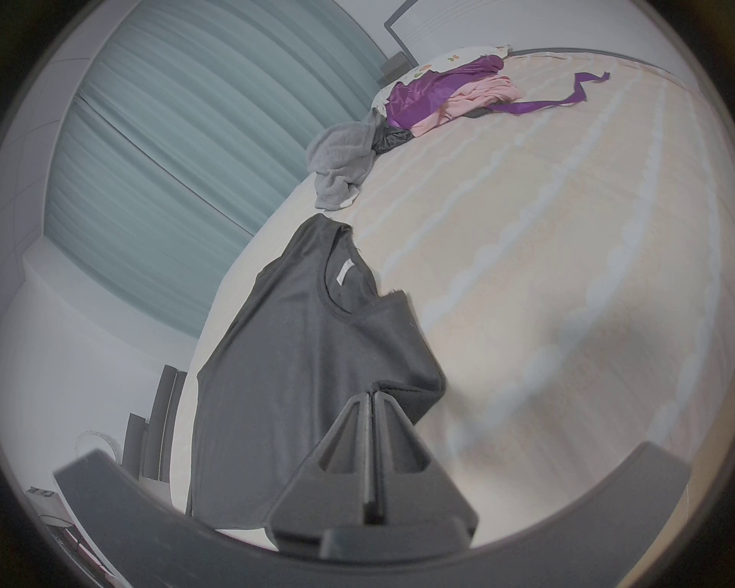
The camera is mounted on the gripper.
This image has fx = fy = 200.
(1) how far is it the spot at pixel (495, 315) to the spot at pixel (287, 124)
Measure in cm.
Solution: I'd say 162.6 cm.
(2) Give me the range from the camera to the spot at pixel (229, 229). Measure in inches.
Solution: Its depth is about 54.5 in.
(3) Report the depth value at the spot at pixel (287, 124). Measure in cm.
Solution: The camera is 104.9 cm from the spot at pixel (287, 124).
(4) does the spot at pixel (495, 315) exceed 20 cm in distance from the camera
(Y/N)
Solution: N
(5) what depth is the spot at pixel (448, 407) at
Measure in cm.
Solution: Looks like 10.5 cm.
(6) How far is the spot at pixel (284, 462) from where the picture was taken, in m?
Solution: It's 0.145 m away.
